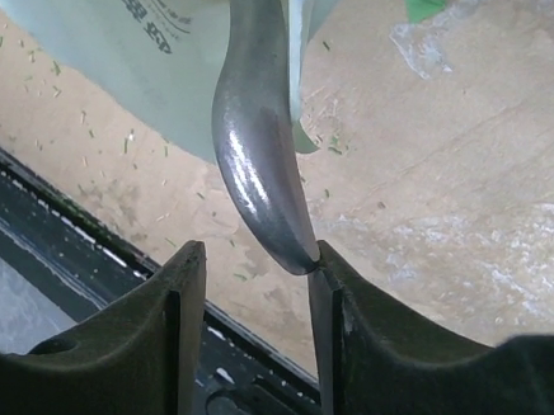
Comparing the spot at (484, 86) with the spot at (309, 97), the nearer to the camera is the spot at (484, 86).
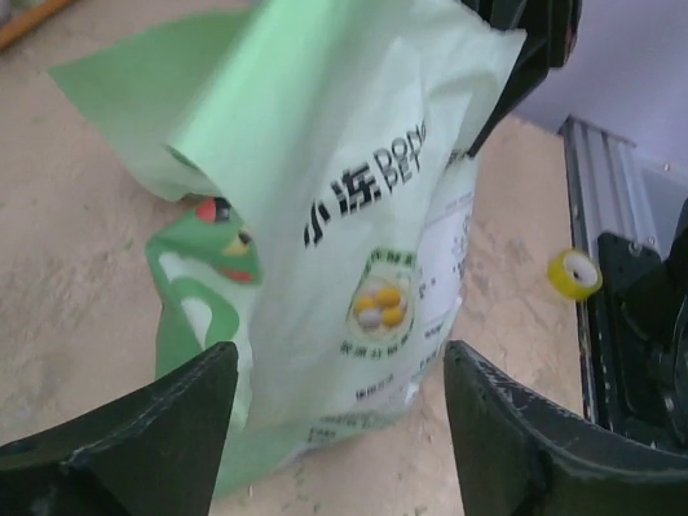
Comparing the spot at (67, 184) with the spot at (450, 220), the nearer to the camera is the spot at (450, 220).
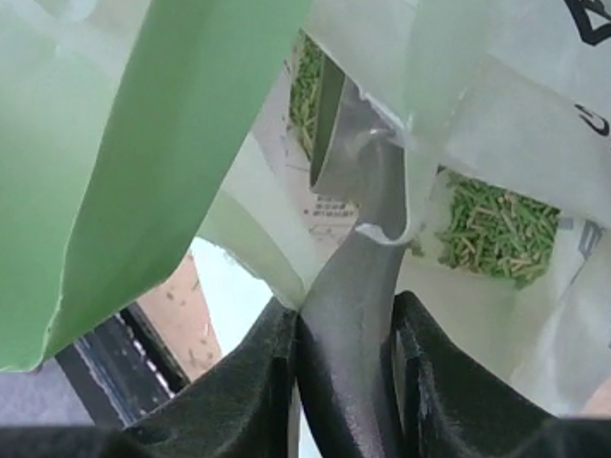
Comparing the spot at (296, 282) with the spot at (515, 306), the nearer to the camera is the spot at (296, 282).
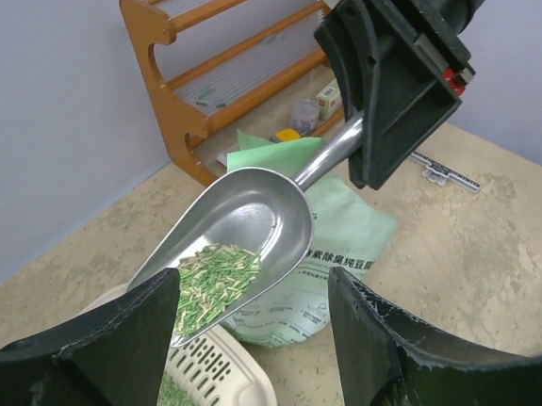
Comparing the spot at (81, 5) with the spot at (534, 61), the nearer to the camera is the spot at (81, 5).
